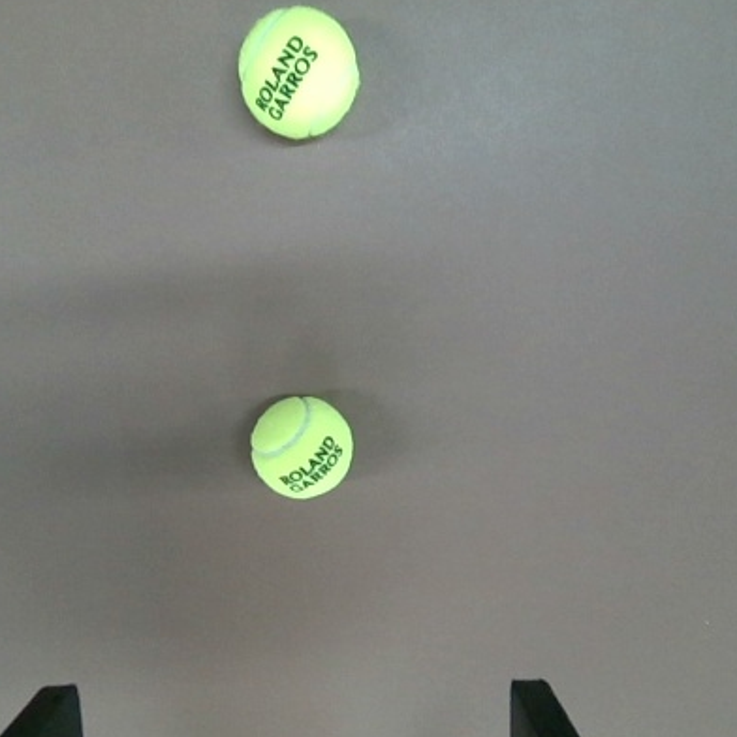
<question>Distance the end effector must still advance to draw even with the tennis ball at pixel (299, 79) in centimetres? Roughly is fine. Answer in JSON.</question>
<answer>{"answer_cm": 25}</answer>
